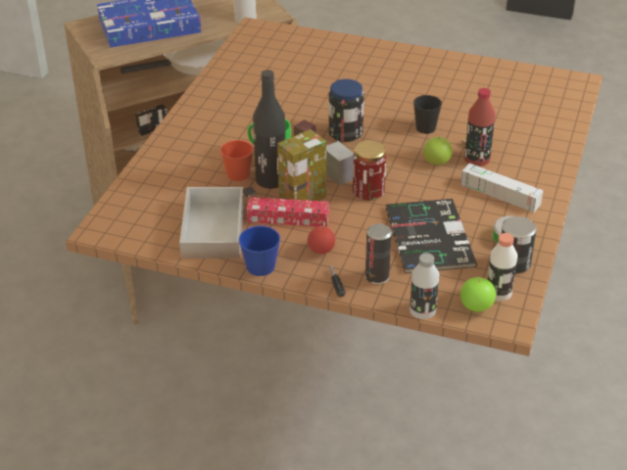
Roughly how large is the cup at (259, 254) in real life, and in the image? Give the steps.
Actual span ~ 11.0 cm
Endpoints: (259, 226), (259, 275)
Span in the image = 275 - 226 = 49 px
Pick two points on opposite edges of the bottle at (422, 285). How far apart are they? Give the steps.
Actual span ~ 5.2 cm
Endpoints: (412, 285), (437, 287)
Span in the image = sqrt((437 - 412)**2 + (287 - 285)**2) = 25 px
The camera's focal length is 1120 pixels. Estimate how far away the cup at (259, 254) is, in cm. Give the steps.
Depth = focal length * actual span / span in the image = 1120 * 11.0 / 49 = 251.4 cm
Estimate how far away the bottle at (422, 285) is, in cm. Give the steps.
Depth = focal length * actual span / span in the image = 1120 * 5.2 / 25 = 233.0 cm
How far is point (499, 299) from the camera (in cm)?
239.9
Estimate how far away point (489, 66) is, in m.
3.151
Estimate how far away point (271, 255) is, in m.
2.427
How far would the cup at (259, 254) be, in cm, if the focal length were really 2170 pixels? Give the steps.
Depth = focal length * actual span / span in the image = 2170 * 11.0 / 49 = 487.1 cm
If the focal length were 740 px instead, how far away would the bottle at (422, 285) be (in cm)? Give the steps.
Depth = focal length * actual span / span in the image = 740 * 5.2 / 25 = 153.9 cm
